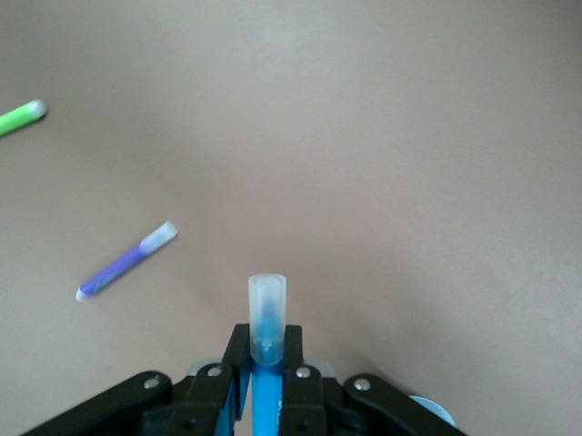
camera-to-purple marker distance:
14in.
